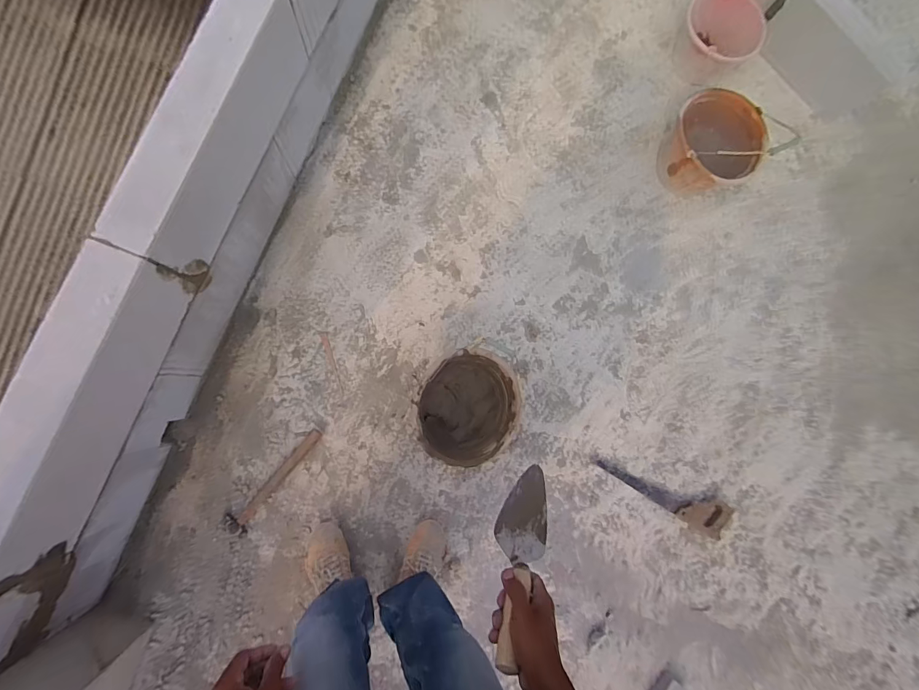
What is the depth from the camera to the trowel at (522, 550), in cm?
63.8
